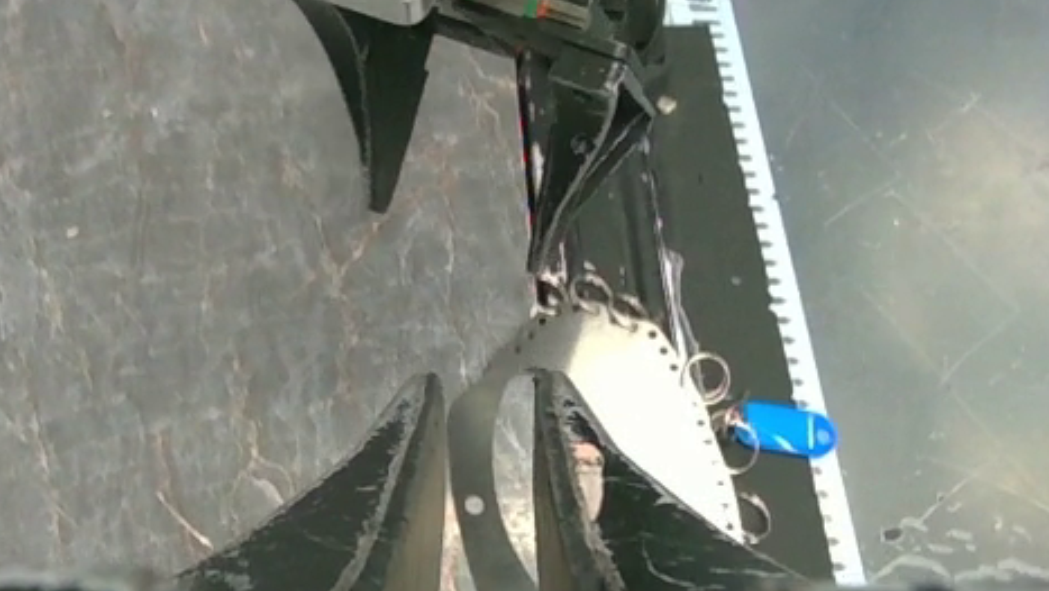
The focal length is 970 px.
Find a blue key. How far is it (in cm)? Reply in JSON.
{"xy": [778, 428], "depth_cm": 44.5}
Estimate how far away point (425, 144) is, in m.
0.51
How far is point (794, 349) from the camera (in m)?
0.47
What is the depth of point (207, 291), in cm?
45.8
